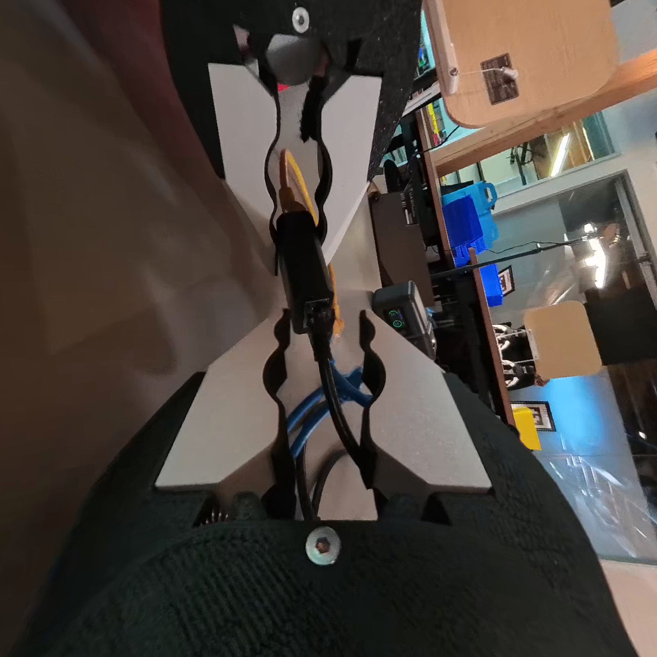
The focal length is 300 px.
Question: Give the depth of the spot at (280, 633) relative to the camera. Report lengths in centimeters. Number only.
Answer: 4.0

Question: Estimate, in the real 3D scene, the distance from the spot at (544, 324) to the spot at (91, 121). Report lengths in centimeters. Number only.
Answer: 174.5

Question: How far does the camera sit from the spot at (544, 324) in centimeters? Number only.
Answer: 144.9

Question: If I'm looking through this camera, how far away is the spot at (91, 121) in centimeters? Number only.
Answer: 13.0

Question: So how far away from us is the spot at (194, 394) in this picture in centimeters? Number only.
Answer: 8.6

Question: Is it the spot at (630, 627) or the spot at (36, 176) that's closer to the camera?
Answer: spot at (36, 176)

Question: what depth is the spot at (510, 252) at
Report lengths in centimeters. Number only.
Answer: 354.8

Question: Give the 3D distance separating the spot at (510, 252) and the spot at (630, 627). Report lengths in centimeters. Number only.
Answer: 378.8

